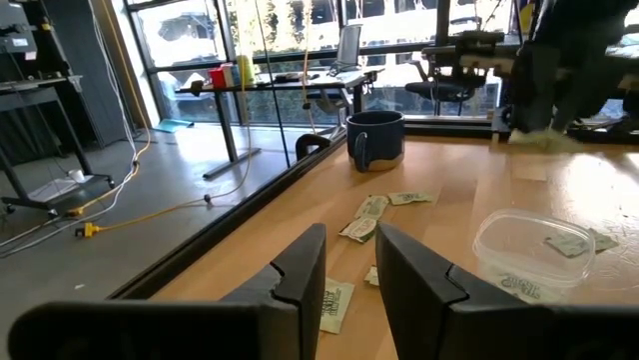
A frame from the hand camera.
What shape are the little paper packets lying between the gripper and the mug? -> They are flat and rectangular.
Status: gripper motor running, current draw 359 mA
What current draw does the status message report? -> The reported current draw is 359 mA.
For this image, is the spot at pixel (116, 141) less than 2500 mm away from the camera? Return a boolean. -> false
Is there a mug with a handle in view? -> Yes, there is a dark mug with a handle.
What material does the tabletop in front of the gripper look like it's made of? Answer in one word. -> Wood
